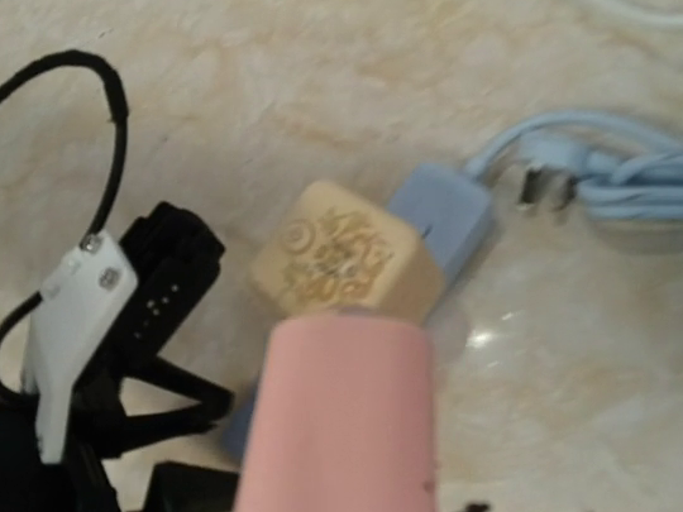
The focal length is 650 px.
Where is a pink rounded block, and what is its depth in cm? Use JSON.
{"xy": [339, 457], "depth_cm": 7.9}
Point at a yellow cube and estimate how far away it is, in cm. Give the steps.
Location: (339, 253)
Endpoints: (278, 230), (426, 313)
Size in pixels = √((426 − 278)² + (313 − 230)²) = 170 px
Actual size ≈ 6.8 cm
Distance from the camera = focal length × actual size ÷ size in pixels = 650 × 6.8 ÷ 170 = 26.0 cm
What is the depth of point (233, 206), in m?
0.38
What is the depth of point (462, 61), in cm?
36.3
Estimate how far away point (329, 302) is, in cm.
23.9
